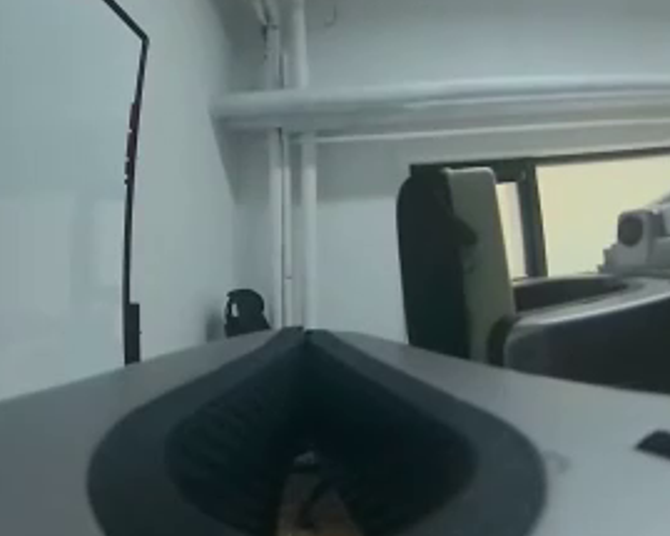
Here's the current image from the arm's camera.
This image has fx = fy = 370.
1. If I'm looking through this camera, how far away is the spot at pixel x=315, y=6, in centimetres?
Its depth is about 218.0 centimetres.
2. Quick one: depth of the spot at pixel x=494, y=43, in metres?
I'd say 2.192 metres.
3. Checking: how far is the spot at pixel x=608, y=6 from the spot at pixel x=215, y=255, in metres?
Around 3.494 metres, point to point.
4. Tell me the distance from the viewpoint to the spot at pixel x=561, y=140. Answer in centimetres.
Roughly 249.4 centimetres from the viewpoint.
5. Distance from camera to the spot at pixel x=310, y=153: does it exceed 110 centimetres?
Yes
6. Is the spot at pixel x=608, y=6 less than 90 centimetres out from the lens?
No
